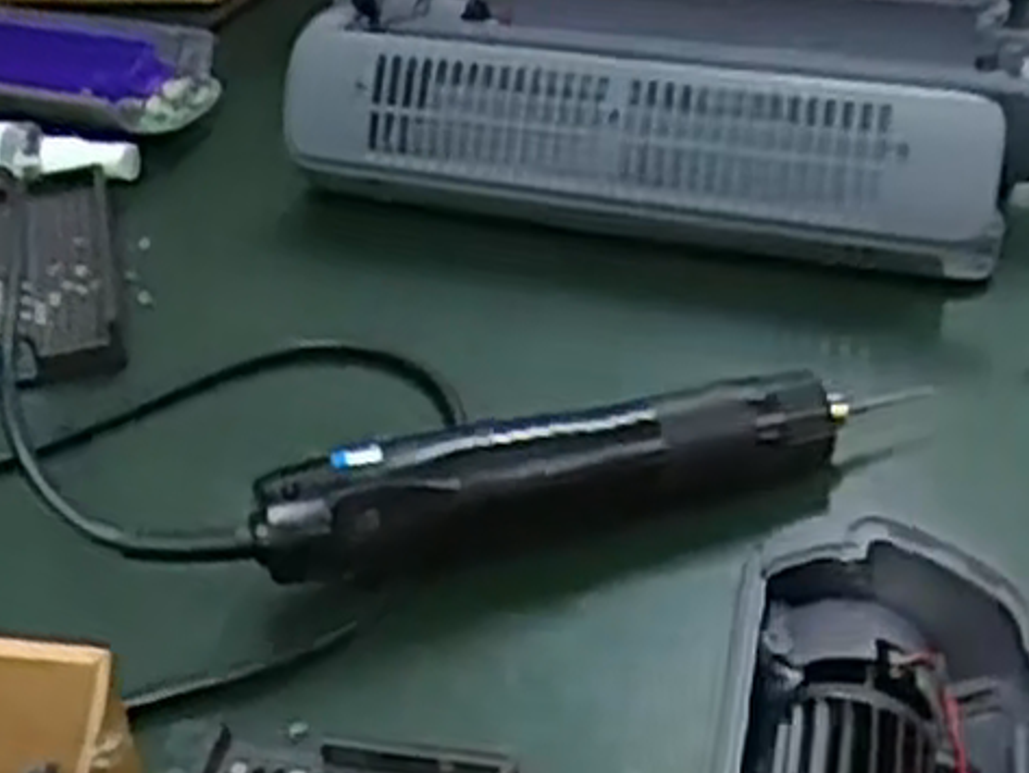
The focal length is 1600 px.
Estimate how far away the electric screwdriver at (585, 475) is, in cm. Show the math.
Edges: (254, 552), (921, 393)
True size across the view ≈ 23.1 cm
Size in the image = √((921 - 254)² + (552 - 393)²) = 686 px
Distance from the camera = focal length · true size / size in the image = 1600 · 23.1 / 686 = 53.9 cm
